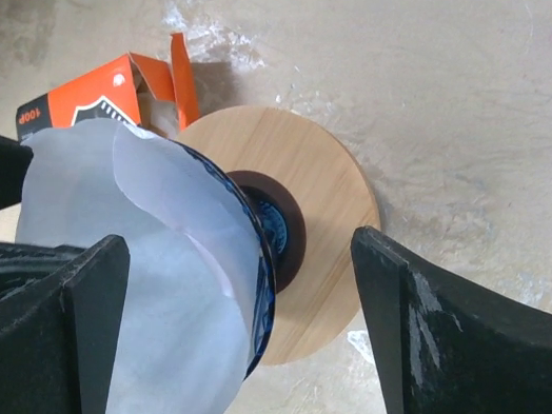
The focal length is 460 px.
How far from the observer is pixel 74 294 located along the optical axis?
0.10 meters

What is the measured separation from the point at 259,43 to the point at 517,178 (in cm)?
21.5

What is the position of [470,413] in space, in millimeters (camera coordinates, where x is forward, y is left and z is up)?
(82, -34, -36)

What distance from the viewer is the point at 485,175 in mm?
320

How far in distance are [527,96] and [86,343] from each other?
0.31 metres

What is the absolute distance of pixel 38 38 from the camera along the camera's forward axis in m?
0.46

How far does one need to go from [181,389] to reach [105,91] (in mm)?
271

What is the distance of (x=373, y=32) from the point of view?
34.7 cm

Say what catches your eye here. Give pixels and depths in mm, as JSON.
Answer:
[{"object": "filter", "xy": [135, 244], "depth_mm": 153}]

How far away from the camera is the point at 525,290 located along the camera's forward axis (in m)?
0.31

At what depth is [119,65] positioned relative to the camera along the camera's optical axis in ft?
1.11

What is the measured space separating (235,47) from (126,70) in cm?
9.6

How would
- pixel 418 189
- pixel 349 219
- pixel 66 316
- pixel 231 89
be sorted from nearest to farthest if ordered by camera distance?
1. pixel 66 316
2. pixel 349 219
3. pixel 418 189
4. pixel 231 89

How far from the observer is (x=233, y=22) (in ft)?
1.26

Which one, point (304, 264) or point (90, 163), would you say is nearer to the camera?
point (90, 163)

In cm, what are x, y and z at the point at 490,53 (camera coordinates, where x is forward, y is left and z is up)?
(32.2, -14.2, 10.3)

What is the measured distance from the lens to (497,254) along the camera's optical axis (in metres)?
0.32

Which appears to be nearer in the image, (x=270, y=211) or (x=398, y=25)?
(x=270, y=211)
